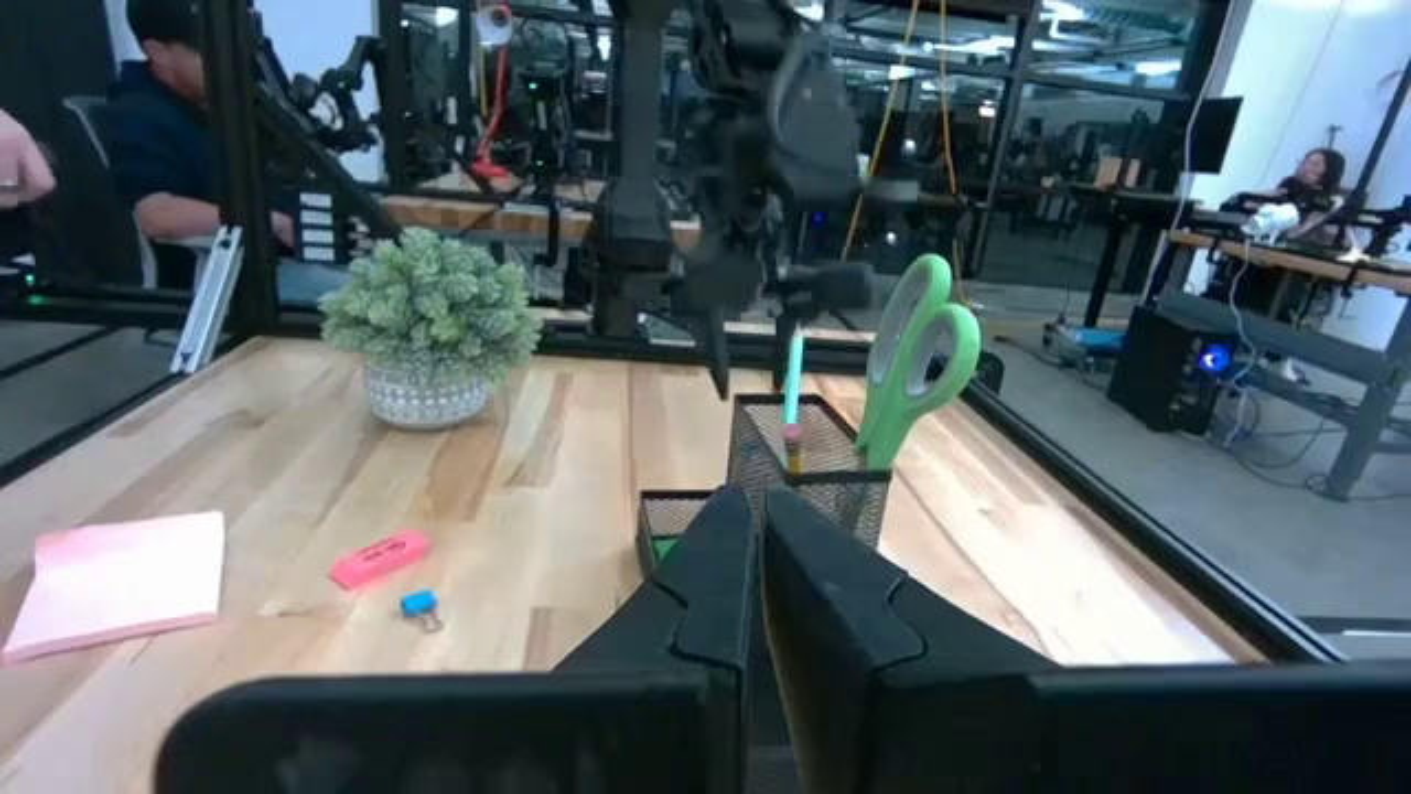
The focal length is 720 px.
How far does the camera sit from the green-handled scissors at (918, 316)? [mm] 315 millimetres.
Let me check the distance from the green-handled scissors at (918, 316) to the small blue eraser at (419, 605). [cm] Looks like 27.7 centimetres.
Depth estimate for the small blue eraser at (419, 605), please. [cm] About 35.5 centimetres from the camera.
